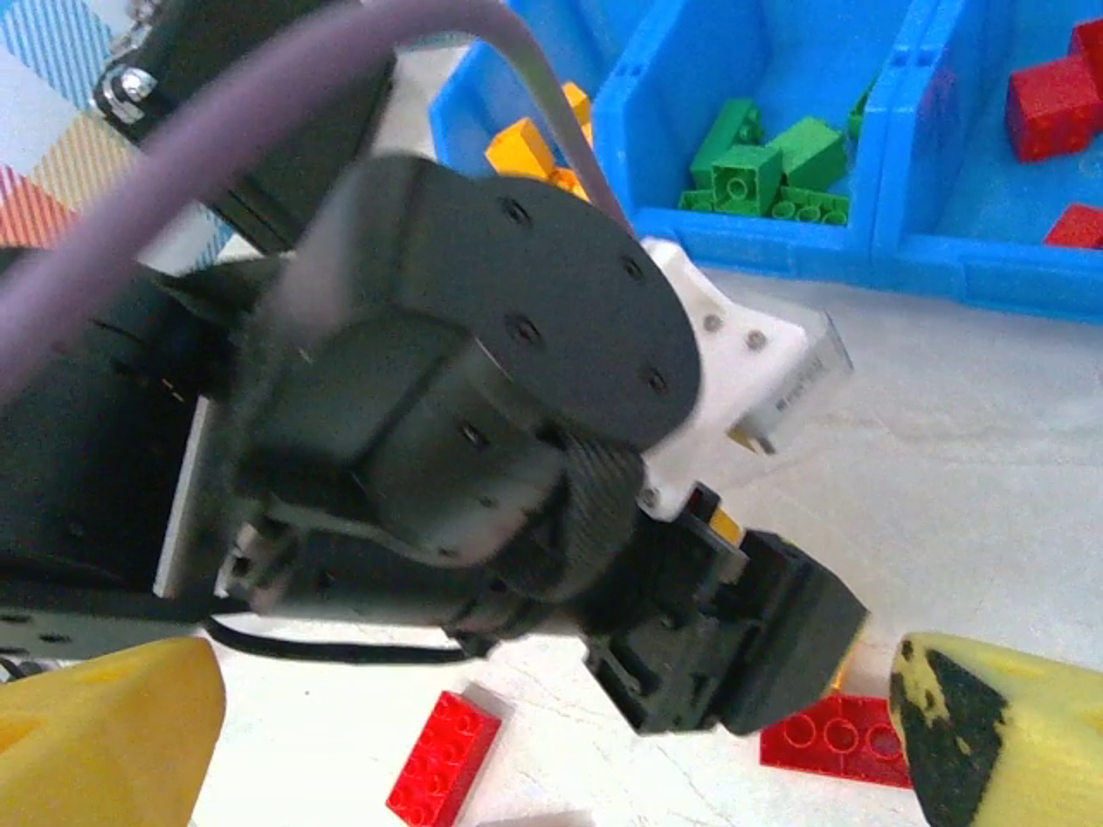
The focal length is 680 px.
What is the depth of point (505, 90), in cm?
51.5
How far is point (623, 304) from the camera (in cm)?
12.4
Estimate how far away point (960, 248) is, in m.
0.310
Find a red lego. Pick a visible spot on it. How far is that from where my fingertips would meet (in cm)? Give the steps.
Where the fingertips would meet: pixel (554, 671), depth ≈ 9.3 cm
Red lego: pixel (435, 783), depth ≈ 34.4 cm
Ahead = object depth - fingertip depth = 34.4 - 9.3 = 25.1 cm
Right of the fingertips ≈ -5.7 cm
Down from the fingertips ≈ 15.3 cm
Total distance = √(ahead² + right² + down²) = √(25.1² + (-5.7)² + 15.3²) = 29.9 cm
